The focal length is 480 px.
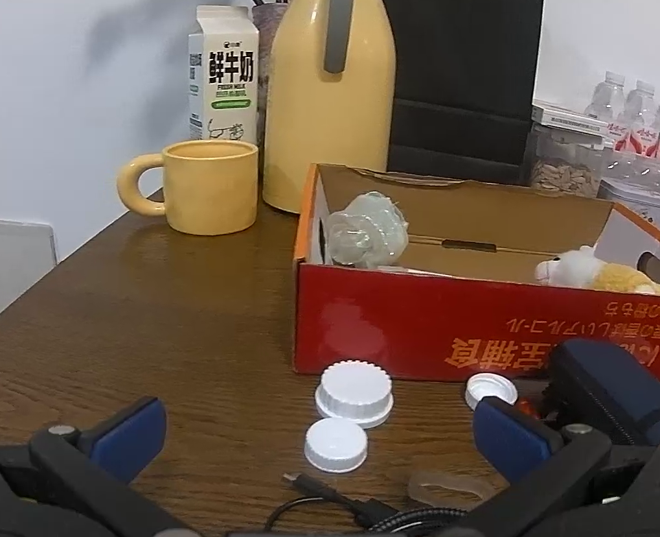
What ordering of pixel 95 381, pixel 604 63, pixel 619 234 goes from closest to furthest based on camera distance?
1. pixel 95 381
2. pixel 619 234
3. pixel 604 63

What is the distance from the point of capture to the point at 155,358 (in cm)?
27.5

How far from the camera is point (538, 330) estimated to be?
25.6cm

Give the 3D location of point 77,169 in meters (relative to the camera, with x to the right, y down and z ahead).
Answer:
(-0.467, -0.186, 0.799)

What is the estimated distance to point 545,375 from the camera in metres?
0.273

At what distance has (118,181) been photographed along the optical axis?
44.7 cm

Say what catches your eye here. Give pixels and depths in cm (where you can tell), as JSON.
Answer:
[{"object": "plush toy", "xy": [602, 269], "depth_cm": 30.8}, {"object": "black cable", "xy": [356, 509]}, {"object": "box", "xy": [453, 321], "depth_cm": 25.3}, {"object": "dark blue pouch", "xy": [609, 392], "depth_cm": 19.0}, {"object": "yellow mug", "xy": [207, 185], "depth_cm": 43.1}]

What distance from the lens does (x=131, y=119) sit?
2.466 feet

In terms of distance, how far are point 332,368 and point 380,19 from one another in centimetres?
38.0

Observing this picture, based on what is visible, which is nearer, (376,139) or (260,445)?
(260,445)

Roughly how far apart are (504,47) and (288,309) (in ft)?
1.478

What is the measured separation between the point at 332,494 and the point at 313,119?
1.230 ft

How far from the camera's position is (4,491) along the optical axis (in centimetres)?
6.3

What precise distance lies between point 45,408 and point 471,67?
1.922ft

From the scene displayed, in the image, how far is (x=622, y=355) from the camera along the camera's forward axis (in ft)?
0.733

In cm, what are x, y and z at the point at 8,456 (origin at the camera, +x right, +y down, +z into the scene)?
(-6.7, 3.9, 8.0)

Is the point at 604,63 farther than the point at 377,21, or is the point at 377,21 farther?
the point at 604,63

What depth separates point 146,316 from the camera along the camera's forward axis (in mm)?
315
